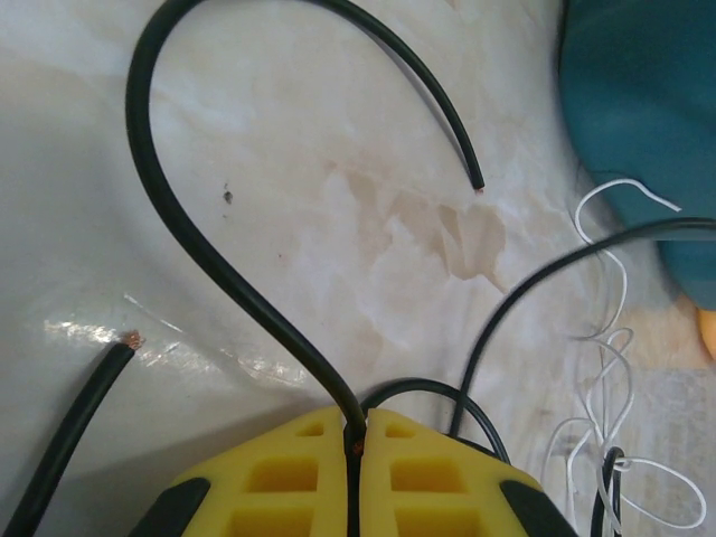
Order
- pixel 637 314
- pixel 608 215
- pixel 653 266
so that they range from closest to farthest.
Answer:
pixel 608 215
pixel 637 314
pixel 653 266

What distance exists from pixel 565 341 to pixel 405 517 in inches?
6.19

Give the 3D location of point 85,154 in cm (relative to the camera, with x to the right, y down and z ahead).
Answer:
(-4.0, -1.8, 6.6)

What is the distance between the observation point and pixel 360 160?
10.7 centimetres

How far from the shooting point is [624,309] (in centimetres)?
24.9

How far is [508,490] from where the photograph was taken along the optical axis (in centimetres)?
6.1

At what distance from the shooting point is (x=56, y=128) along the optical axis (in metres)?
0.064

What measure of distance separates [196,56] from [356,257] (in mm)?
53

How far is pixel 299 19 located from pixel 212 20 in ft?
0.072

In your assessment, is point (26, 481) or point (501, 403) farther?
point (501, 403)

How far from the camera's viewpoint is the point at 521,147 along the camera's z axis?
166 mm

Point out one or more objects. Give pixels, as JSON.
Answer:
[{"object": "black cable", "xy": [196, 239]}]

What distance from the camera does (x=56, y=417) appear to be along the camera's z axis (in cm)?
6.3

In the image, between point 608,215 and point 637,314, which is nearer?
point 608,215

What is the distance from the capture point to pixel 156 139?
2.90 inches

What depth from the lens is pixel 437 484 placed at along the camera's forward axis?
0.238ft

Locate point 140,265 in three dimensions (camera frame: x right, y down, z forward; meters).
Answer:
(-0.034, -0.001, 0.071)
